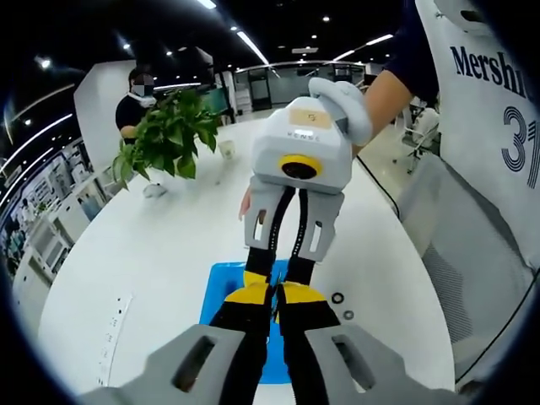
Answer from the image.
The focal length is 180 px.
how far between pixel (251,170) and pixel (219,231)
[A] 1.178 meters [B] 0.299 meters [C] 0.594 meters

B

Does the gap between the lens and pixel (218,261) exceed 0.1 meters?
[A] Yes [B] No

A

Could you tell me how far apart pixel (204,282) and pixel (392,153) really are?
[A] 1.108 meters [B] 0.668 meters [C] 1.838 meters [D] 3.047 meters

D

Check: pixel (353,196) nearer than 0.3 meters to camera?
[A] Yes [B] No

B

Between pixel (204,282) and pixel (219,231), which is nearer the lens?
[A] pixel (219,231) [B] pixel (204,282)

B

